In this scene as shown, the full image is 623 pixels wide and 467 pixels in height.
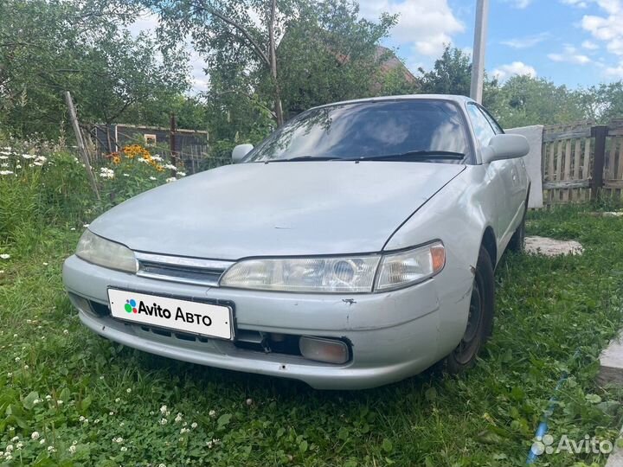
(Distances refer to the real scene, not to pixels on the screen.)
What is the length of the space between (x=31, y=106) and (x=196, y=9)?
3.74 meters

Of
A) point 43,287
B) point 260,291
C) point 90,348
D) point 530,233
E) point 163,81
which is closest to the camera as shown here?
point 260,291

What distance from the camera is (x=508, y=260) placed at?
12.4 ft

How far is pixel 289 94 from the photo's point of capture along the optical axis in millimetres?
10508

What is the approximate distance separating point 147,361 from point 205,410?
1.58 ft

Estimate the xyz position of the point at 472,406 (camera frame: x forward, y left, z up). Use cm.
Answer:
(181, -63, -68)

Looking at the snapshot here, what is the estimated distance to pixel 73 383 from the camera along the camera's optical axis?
2.04 m

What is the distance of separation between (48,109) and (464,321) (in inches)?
364

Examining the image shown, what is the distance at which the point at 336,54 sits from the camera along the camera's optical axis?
1100cm

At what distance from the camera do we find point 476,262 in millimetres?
1884

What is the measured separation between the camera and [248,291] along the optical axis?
1.53m

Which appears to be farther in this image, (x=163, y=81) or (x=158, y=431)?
(x=163, y=81)

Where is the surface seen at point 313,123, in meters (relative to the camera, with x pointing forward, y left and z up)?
(3.01, -0.01, 0.71)

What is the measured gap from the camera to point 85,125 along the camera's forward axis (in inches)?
382

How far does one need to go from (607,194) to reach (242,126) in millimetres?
6996

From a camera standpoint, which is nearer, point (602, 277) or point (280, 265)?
point (280, 265)

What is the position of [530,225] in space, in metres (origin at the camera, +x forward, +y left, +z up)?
(5.63, -2.66, 0.10)

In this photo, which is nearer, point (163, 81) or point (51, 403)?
point (51, 403)

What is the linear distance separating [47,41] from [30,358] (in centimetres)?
761

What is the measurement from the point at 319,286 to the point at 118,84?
10.3 metres

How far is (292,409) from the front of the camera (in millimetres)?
1854

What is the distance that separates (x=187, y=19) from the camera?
9633 mm

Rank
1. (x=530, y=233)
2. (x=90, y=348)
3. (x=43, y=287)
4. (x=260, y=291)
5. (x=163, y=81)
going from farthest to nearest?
1. (x=163, y=81)
2. (x=530, y=233)
3. (x=43, y=287)
4. (x=90, y=348)
5. (x=260, y=291)
